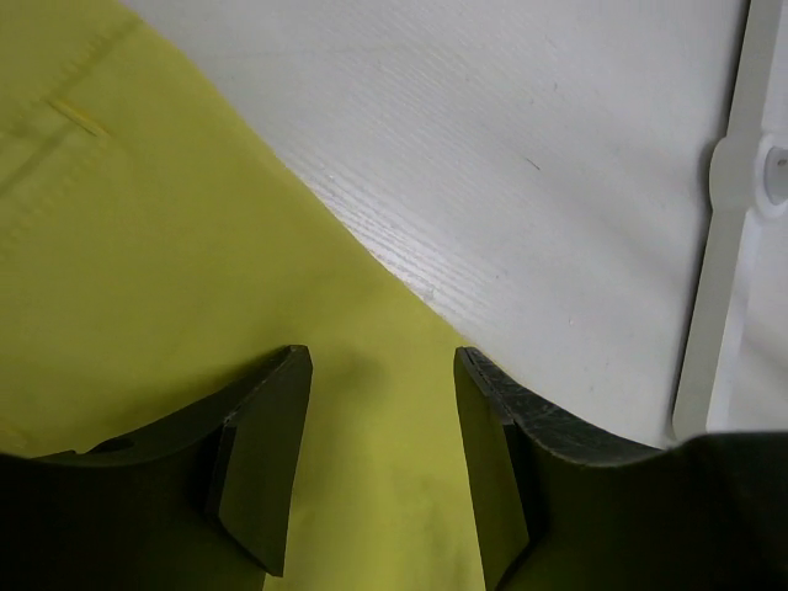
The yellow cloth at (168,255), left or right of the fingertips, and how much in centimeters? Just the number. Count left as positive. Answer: 6.2
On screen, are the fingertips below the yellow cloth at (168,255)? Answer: yes
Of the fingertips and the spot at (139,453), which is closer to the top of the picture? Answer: the fingertips
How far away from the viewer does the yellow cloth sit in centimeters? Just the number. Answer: 14.2
